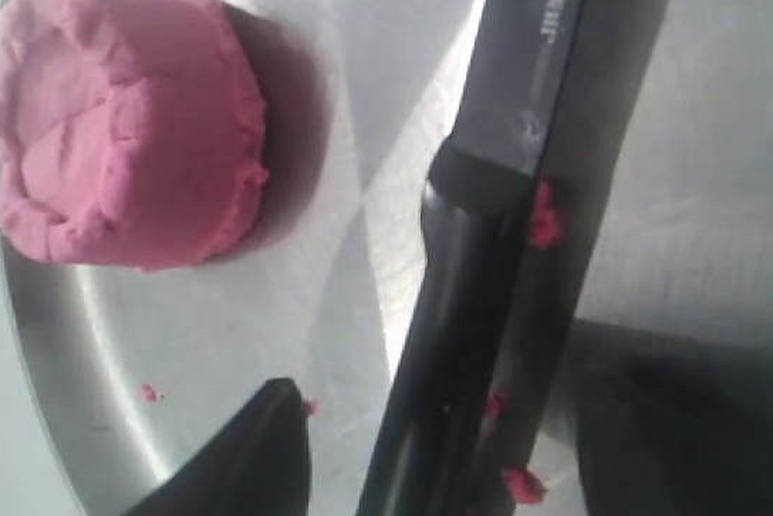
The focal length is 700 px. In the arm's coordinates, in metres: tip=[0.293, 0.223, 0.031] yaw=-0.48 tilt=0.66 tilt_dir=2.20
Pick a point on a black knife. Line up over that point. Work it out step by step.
Black knife: at (466, 306)
Going straight down, the gripper lands at: (432, 471)
Error right in the image ~ 0.009 m
Error up in the image ~ 0.030 m
Image right, in the arm's axes = (cos(yaw), sin(yaw)) = (cos(-0.48), sin(-0.48)) = (0.887, -0.462)
Image up, in the arm's axes = (-sin(yaw), cos(yaw)) = (0.462, 0.887)
Move = error right * image right + error up * image up = 0.009 * (0.887, -0.462) + 0.030 * (0.462, 0.887) = (0.022, 0.022) m
Target = tip + move = (0.293, 0.223) + (0.022, 0.022) = (0.315, 0.245) m
Distance to move = sqrt(0.022**2 + 0.022**2) = 0.031 m
Lined up before moving (within 0.02 m)? 0.031 >= 0.02, so no
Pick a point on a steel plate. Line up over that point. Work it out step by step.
Steel plate: at (738, 134)
Going straight down, the gripper lands at: (432, 471)
Error right in the image ~ 0.042 m
Error up in the image ~ 0.057 m
Image right, in the arm's axes = (cos(yaw), sin(yaw)) = (cos(-0.48), sin(-0.48)) = (0.887, -0.462)
Image up, in the arm's axes = (-sin(yaw), cos(yaw)) = (0.462, 0.887)
Move = error right * image right + error up * image up = 0.042 * (0.887, -0.462) + 0.057 * (0.462, 0.887) = (0.064, 0.031) m
Target = tip + move = (0.293, 0.223) + (0.064, 0.031) = (0.357, 0.254) m
Distance to move = sqrt(0.064**2 + 0.031**2) = 0.071 m
Lined up before moving (within 0.02 m)? 0.071 >= 0.02, so no
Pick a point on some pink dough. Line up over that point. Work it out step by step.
Pink dough: at (120, 118)
Going straight down, the gripper lands at: (432, 471)
Error right in the image ~ -0.062 m
Error up in the image ~ 0.061 m
Image right, in the arm's axes = (cos(yaw), sin(yaw)) = (cos(-0.48), sin(-0.48)) = (0.887, -0.462)
Image up, in the arm's axes = (-sin(yaw), cos(yaw)) = (0.462, 0.887)
Move = error right * image right + error up * image up = -0.062 * (0.887, -0.462) + 0.061 * (0.462, 0.887) = (-0.027, 0.083) m
Target = tip + move = (0.293, 0.223) + (-0.027, 0.083) = (0.266, 0.306) m
Distance to move = sqrt((-0.027)**2 + 0.083**2) = 0.087 m
Lined up before moving (within 0.02 m)? 0.087 >= 0.02, so no
